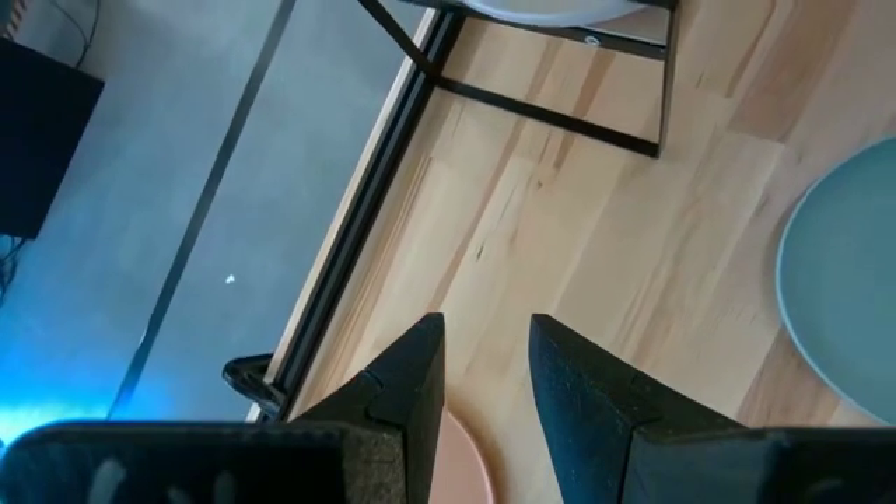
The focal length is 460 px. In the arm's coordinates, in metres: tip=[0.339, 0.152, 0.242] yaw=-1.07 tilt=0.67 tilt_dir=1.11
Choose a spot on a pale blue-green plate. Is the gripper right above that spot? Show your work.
Pale blue-green plate: pixel (835, 270)
Where the gripper would land: (607, 338)
Offset right in the image ≈ 0.141 m
Offset up in the image ≈ 0.040 m
Image right, in the arm's axes = (cos(yaw), sin(yaw)) = (cos(-1.07), sin(-1.07)) = (0.480, -0.877)
Image up, in the arm's axes = (-sin(yaw), cos(yaw)) = (0.877, 0.480)
Move = offset right * image right + offset up * image up = 0.141 * (0.480, -0.877) + 0.040 * (0.877, 0.480) = (0.103, -0.104) m
Goal = tip + move = (0.339, 0.152) + (0.103, -0.104) = (0.442, 0.048) m
Distance to move = sqrt(0.103^2 + (-0.104)^2) = 0.146 m
Lined up (within 0.02 m)? 0.146 >= 0.02, so no
